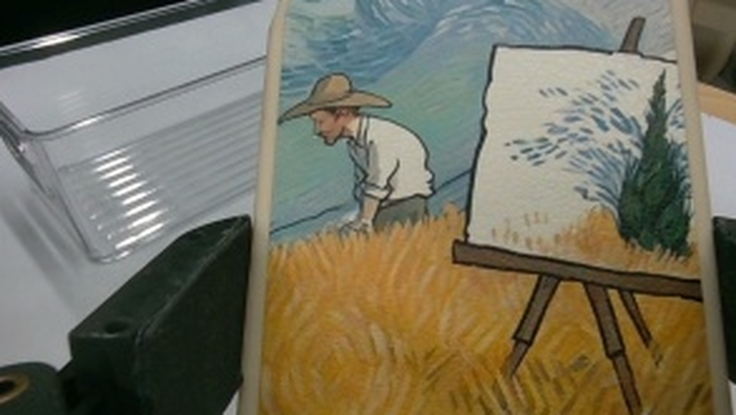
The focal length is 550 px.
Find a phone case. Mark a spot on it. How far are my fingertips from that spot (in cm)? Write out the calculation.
Where the fingertips would meet: pixel (471, 252), depth ≈ 11.2 cm
Phone case: pixel (486, 365), depth ≈ 8.0 cm
Forward = object depth − fingertip depth = 8.0 − 11.2 = -3.2 cm
Right of the fingertips ≈ 0.0 cm
Down from the fingertips ≈ 1.4 cm
Distance = √(forward² + right² + down²) = √((-3.2)² + 0.0² + 1.4²) = 3.5 cm
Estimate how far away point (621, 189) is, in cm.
8.3
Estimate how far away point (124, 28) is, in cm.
30.6
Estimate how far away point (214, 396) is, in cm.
7.6
